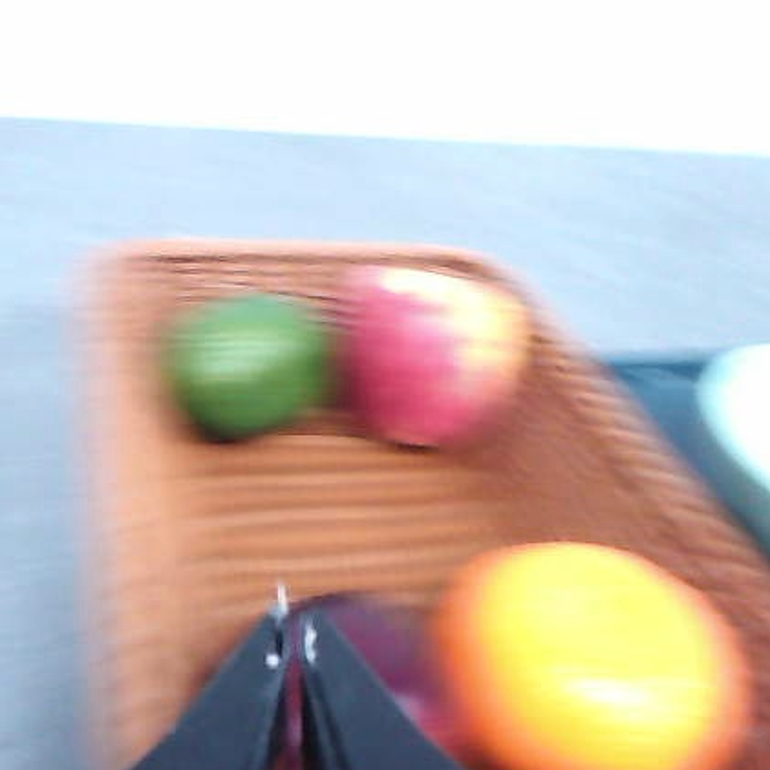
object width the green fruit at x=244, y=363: 7 cm
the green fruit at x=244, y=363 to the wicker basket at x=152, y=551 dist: 11 cm
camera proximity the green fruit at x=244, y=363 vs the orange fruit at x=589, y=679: the orange fruit
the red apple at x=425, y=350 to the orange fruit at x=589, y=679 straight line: 15 cm
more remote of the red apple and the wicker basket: the red apple
